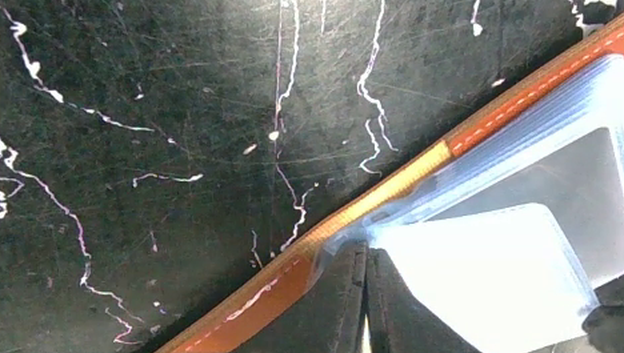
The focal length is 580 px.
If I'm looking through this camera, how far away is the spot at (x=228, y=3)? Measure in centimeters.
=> About 9.7 cm
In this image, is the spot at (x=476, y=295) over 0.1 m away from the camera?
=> Yep
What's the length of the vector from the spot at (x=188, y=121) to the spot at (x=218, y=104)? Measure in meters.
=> About 0.006 m
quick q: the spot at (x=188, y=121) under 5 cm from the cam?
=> Nope
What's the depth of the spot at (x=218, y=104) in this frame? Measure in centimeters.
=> About 10.8 cm
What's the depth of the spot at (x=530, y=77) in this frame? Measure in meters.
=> About 0.131 m
